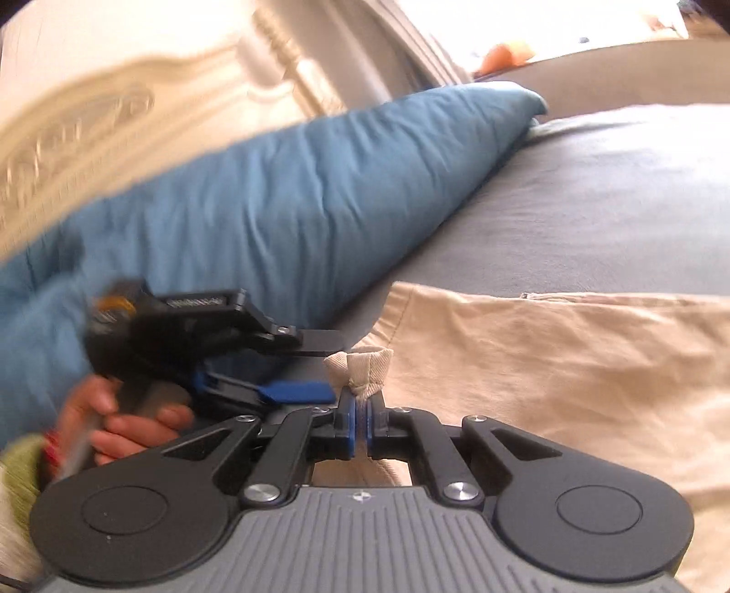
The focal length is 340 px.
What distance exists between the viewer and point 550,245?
31.2cm

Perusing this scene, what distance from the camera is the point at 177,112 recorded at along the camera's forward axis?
72.2cm

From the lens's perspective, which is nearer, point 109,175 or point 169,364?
point 169,364

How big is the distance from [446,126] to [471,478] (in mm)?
541

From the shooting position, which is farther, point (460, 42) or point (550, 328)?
point (460, 42)

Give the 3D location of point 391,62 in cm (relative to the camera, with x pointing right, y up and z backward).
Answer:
(11.5, 101.0, -109.5)

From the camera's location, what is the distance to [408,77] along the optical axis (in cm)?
110.5

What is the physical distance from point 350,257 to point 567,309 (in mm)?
243

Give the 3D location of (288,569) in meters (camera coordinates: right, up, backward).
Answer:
(-0.011, -0.037, -0.038)

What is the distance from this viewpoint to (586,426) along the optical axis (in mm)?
149

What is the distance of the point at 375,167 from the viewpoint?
0.417 meters

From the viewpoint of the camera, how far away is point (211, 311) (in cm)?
17.5

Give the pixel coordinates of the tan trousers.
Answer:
(547, 365)

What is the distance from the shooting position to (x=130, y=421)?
0.159 meters

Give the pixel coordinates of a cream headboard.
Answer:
(91, 114)

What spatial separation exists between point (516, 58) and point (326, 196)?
131.3 cm

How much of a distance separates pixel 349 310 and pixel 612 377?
0.313m

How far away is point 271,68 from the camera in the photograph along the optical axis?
3.059ft

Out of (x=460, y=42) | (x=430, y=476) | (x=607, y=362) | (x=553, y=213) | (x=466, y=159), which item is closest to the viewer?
(x=430, y=476)
